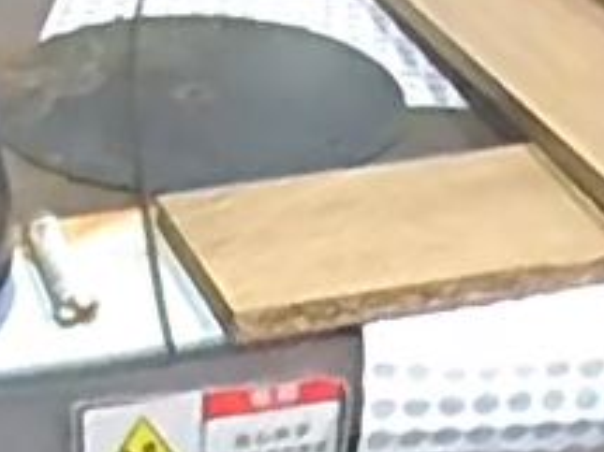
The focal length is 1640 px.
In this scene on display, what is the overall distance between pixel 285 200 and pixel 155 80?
0.143m

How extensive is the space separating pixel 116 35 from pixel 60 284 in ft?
0.779

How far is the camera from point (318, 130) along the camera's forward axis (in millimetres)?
709

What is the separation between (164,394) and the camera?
555mm

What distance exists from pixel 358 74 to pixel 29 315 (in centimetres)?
25.7

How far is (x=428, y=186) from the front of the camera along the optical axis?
24.53 inches

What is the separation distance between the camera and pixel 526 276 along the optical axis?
1.929ft

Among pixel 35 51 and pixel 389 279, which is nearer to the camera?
pixel 389 279

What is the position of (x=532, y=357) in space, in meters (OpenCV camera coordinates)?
(0.082, 0.047, 0.592)

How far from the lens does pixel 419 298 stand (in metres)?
0.576

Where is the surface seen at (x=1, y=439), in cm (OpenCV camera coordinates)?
(-10.1, 7.2, 54.5)

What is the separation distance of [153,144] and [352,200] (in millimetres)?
110

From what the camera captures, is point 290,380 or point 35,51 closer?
point 290,380

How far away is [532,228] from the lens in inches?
23.79

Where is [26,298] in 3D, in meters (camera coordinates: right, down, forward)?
(-0.095, 0.025, 0.563)

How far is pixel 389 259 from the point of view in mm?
577

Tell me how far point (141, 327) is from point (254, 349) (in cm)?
3.9

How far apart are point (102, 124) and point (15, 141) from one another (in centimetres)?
3.8

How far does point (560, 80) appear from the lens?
2.295ft

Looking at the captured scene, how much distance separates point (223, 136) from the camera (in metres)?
0.696
